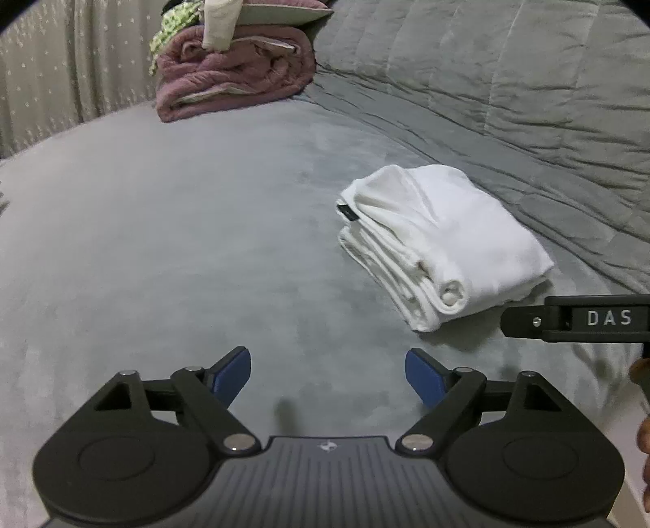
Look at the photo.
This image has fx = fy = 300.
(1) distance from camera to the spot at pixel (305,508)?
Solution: ~4.1 cm.
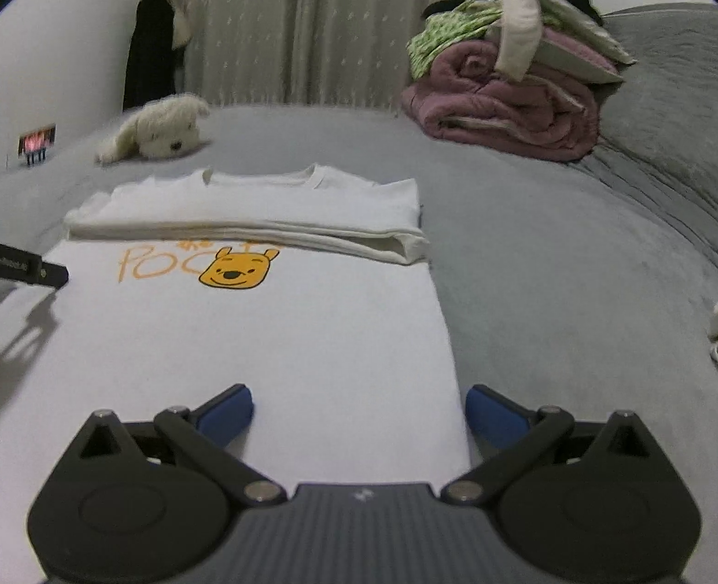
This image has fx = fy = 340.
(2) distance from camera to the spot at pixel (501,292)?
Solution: ~24.0 cm.
